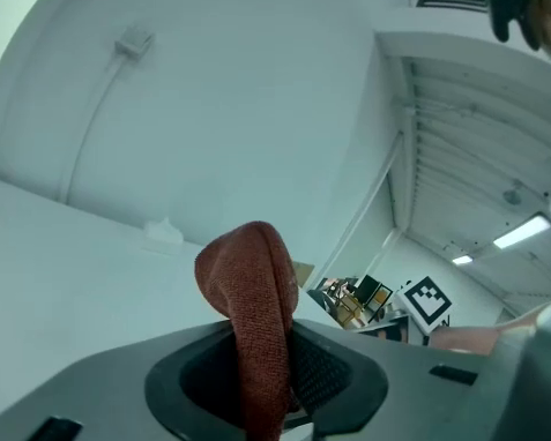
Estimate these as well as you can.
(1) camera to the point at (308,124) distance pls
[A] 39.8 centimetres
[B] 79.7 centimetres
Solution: [B] 79.7 centimetres
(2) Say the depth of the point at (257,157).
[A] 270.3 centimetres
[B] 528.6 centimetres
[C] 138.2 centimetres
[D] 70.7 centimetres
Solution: [D] 70.7 centimetres
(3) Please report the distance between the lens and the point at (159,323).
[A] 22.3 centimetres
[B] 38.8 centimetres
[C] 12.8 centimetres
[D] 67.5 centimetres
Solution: [A] 22.3 centimetres
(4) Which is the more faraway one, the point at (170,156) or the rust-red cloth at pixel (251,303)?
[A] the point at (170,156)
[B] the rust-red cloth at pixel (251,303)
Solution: [A] the point at (170,156)
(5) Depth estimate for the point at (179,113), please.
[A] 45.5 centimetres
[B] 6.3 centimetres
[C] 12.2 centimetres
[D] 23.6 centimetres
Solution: [A] 45.5 centimetres
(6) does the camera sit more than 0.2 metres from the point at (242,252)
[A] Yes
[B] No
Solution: [B] No
